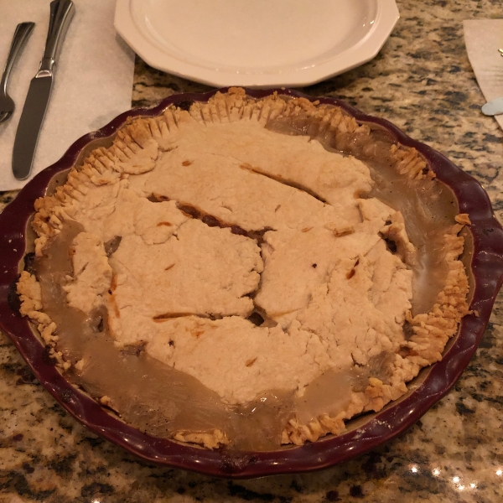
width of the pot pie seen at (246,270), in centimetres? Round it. 25 centimetres
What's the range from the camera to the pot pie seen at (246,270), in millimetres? 373 millimetres
